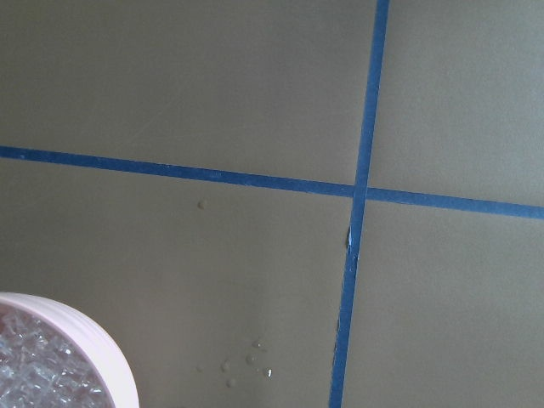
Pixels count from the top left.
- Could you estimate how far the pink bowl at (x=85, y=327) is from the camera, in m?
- The pink bowl at (x=85, y=327) sits about 0.26 meters away.
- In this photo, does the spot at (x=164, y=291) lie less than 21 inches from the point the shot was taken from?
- yes
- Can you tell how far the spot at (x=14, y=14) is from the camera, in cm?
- The depth is 34 centimeters.
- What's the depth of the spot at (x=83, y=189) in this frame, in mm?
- Roughly 335 millimeters.
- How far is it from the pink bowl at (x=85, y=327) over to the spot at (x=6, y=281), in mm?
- They're about 127 millimeters apart.
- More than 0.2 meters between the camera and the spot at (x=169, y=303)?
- yes
